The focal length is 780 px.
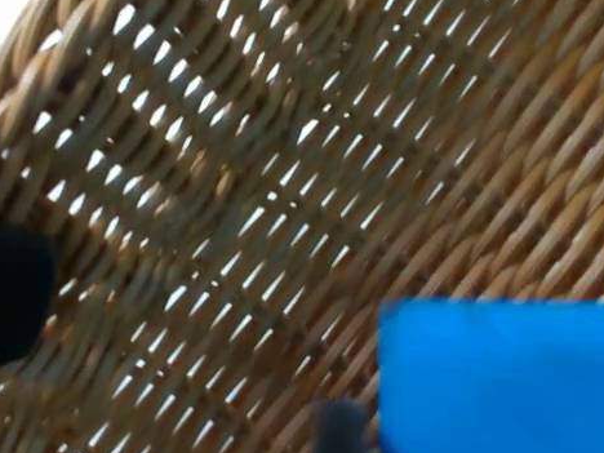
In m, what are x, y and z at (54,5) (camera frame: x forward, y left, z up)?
(0.141, 0.044, 0.040)

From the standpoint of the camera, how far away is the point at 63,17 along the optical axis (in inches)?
5.53

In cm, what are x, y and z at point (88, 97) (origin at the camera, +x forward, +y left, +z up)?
(14.7, 4.0, 2.4)

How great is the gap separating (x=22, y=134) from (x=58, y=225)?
21 millimetres

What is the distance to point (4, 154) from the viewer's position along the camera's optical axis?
141mm

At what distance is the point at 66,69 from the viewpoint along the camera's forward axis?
142mm

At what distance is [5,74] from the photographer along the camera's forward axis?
139mm

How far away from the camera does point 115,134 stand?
155 millimetres

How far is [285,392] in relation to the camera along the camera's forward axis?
0.627 feet

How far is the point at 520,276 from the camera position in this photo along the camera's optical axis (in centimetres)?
18.7

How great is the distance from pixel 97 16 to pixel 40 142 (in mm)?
25

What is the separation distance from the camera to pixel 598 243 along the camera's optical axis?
0.187 metres

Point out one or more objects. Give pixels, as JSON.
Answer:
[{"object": "woven floor", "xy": [239, 168]}]
